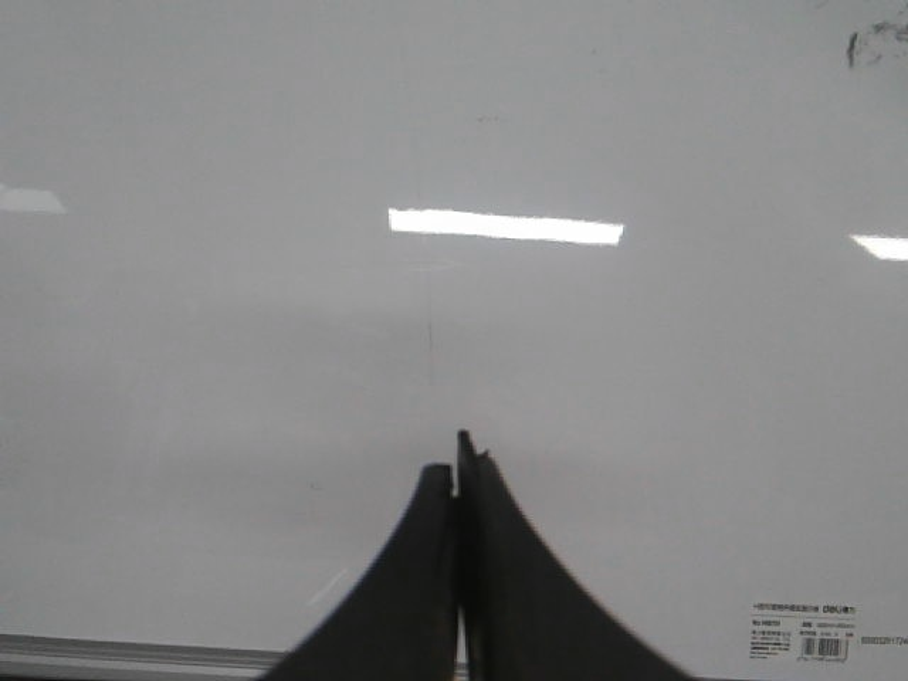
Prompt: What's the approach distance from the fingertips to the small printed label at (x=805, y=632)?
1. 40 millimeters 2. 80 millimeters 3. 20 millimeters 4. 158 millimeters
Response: 4

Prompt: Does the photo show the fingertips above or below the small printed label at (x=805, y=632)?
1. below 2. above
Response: 2

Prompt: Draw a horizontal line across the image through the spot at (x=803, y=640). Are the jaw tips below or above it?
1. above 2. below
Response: 1

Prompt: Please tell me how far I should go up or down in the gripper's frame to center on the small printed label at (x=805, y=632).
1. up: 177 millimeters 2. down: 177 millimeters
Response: 2

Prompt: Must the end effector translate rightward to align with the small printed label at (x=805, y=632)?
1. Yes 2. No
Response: 1

